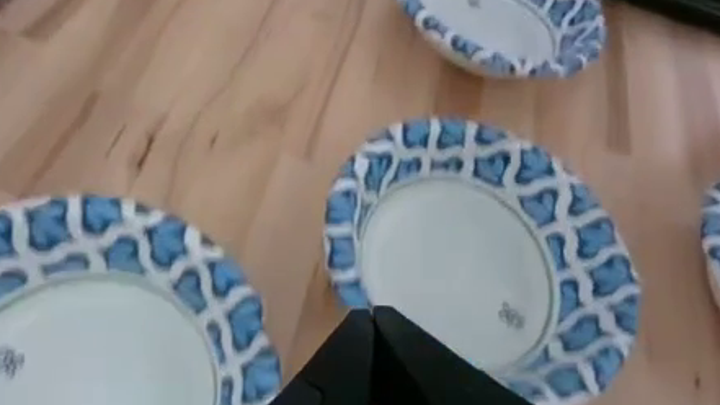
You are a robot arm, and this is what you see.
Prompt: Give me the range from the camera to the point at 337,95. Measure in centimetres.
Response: roughly 39.4 cm

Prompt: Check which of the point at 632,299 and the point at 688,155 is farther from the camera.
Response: the point at 688,155

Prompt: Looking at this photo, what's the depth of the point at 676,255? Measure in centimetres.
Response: roughly 39.3 cm

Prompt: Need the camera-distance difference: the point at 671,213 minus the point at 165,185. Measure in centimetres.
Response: roughly 10.0 cm

